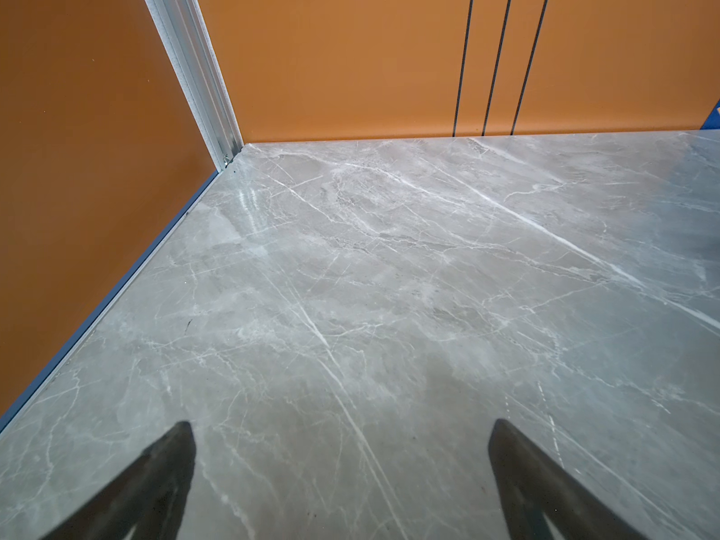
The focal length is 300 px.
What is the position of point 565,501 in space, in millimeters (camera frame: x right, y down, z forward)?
(43, 45, 67)

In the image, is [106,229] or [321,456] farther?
[106,229]

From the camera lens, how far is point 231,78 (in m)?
0.411

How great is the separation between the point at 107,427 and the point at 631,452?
283 mm

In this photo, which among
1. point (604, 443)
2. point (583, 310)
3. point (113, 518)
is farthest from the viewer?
point (583, 310)

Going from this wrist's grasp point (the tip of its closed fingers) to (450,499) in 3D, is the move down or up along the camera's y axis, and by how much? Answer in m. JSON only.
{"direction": "down", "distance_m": 0.050}

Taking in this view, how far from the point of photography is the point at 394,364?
191 mm

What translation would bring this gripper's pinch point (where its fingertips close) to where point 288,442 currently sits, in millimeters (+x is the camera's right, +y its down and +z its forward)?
(-33, 39, 71)

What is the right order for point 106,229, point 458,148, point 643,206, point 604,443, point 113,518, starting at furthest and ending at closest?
point 458,148 → point 106,229 → point 643,206 → point 604,443 → point 113,518

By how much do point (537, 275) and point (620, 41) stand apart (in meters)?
0.294

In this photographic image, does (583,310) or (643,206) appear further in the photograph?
(643,206)

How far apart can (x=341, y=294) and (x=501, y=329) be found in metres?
0.110

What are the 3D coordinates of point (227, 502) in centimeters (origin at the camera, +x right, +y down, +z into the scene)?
(-6.7, 10.8, 14.9)

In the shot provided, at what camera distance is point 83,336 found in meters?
0.224

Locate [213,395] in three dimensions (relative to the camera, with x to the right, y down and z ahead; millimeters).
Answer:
(-92, 73, 185)

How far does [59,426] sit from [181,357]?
0.247 ft

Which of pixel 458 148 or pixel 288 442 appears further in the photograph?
pixel 458 148

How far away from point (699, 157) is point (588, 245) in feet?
0.597

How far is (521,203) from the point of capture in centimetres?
28.5

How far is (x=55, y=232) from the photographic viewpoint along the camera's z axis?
0.816 ft

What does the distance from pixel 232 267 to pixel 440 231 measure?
183mm

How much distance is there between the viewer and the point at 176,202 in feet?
1.251

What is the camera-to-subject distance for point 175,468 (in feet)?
0.268

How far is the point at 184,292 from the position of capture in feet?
0.800

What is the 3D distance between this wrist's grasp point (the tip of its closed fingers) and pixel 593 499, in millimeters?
62

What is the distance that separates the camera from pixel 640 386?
17.4 centimetres

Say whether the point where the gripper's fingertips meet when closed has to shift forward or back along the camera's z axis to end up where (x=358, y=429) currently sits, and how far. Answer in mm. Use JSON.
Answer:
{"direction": "forward", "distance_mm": 73}
